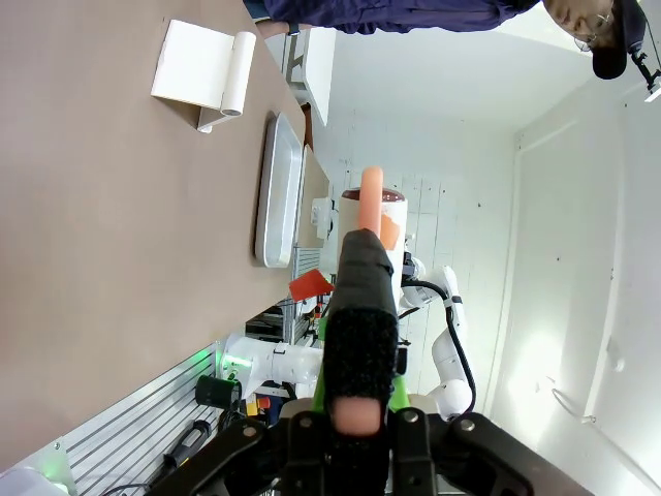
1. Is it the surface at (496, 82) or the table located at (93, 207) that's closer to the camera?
the table located at (93, 207)
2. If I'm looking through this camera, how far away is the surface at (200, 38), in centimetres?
37.8 cm
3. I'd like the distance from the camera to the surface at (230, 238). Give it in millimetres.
668 mm
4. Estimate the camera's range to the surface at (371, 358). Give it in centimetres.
9.3 cm
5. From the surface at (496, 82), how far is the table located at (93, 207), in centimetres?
347.0 cm
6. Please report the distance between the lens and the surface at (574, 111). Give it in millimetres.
2537 mm
